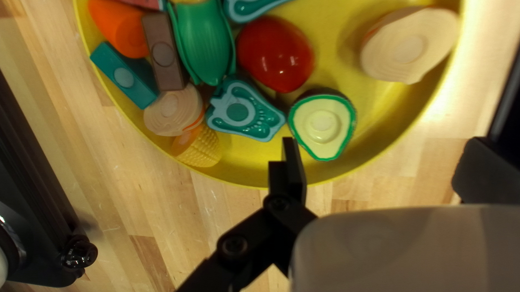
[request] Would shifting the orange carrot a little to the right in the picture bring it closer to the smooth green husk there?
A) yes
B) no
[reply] A
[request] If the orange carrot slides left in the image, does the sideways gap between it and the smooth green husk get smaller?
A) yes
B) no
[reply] B
